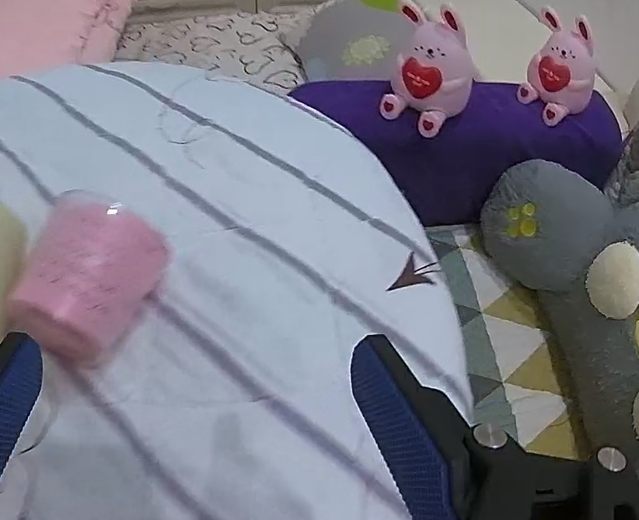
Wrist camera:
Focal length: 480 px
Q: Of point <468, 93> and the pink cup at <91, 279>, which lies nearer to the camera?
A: the pink cup at <91, 279>
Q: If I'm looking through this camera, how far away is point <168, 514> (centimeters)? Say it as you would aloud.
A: eighteen centimetres
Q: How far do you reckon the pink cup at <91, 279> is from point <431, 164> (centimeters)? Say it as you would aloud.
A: fifty-four centimetres
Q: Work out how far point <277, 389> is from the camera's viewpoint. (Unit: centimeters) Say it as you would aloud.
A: twenty-three centimetres
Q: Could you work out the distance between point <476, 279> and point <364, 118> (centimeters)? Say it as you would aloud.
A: twenty-nine centimetres
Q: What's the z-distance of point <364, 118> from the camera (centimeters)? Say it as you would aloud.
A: sixty-two centimetres
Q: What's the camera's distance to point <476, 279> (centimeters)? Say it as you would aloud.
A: sixty-nine centimetres
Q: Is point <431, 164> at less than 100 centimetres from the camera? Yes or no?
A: yes
